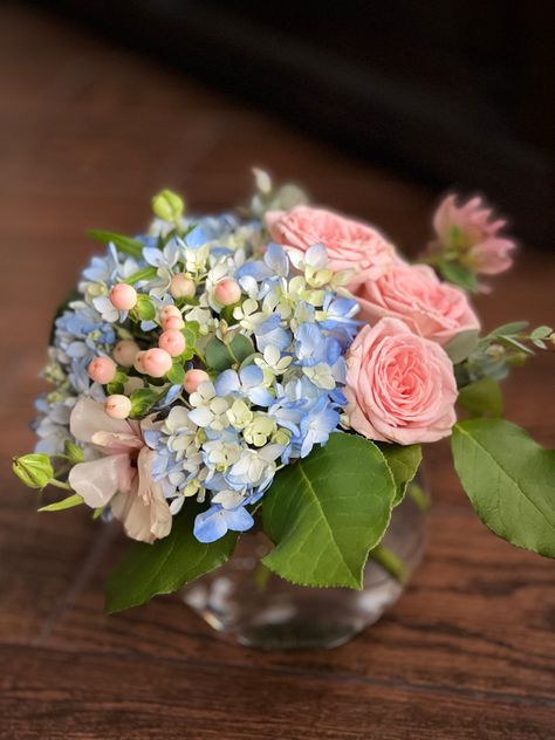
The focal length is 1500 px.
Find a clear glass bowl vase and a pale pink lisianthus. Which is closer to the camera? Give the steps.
Clear glass bowl vase: at (308, 608), depth ≈ 87.1 cm
Pale pink lisianthus: at (120, 471), depth ≈ 73.6 cm
Compare the depths: 73.6 < 87.1
Answer: pale pink lisianthus
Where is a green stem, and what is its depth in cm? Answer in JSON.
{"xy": [391, 563], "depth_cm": 86.4}
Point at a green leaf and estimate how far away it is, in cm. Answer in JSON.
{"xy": [329, 513], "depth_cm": 71.5}
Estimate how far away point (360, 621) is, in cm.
87.1
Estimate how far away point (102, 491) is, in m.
0.73
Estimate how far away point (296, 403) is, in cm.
69.7
